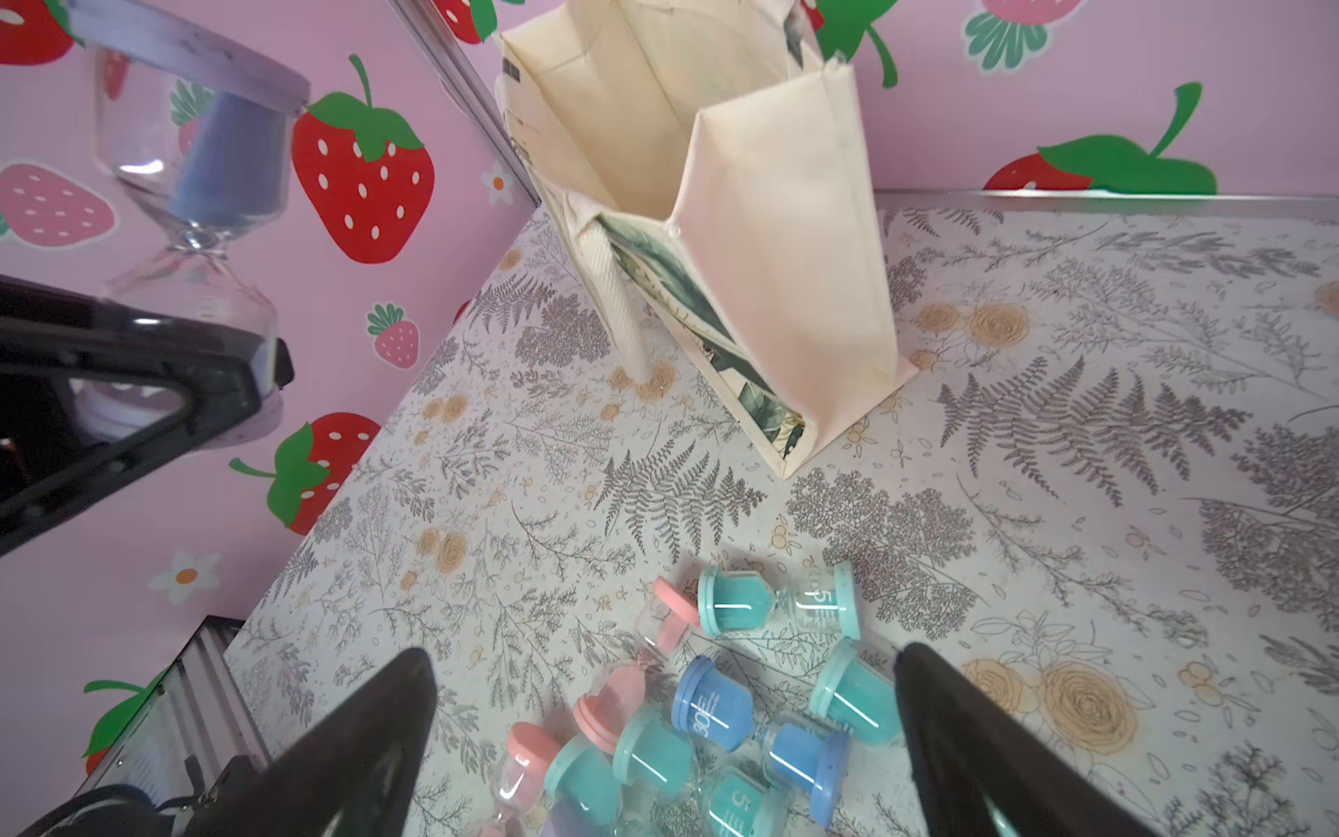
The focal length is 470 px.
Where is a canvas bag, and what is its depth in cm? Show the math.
Position in the image: (755, 141)
Endpoints: (584, 284), (864, 145)
Span in the image = √((864 - 584)² + (284 - 145)²) = 313 px
True span ≈ 14.0 cm
Distance from the camera = focal length · true span / span in the image = 470 · 14.0 / 313 = 21.0 cm
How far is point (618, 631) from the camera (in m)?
0.38
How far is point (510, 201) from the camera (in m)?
0.78
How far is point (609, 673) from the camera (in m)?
0.36
